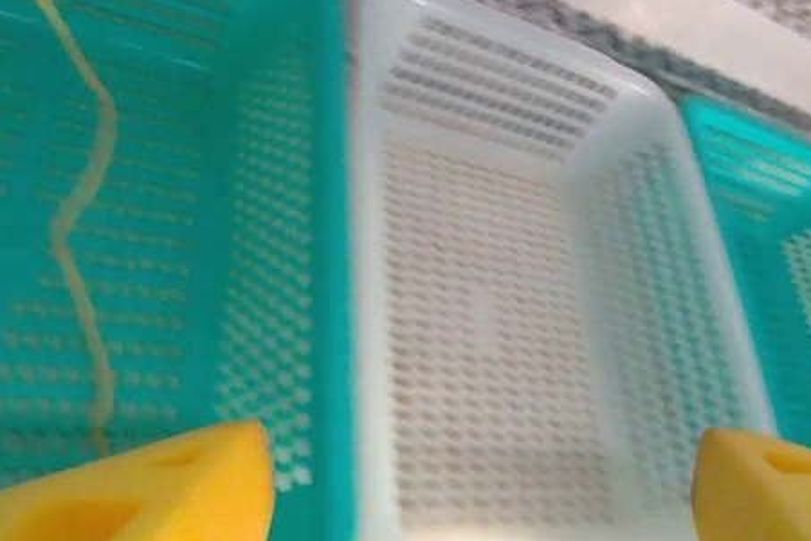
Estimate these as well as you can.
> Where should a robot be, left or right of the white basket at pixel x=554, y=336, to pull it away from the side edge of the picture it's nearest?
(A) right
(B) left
(B) left
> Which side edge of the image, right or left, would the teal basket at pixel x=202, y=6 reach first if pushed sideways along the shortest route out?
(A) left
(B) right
(A) left
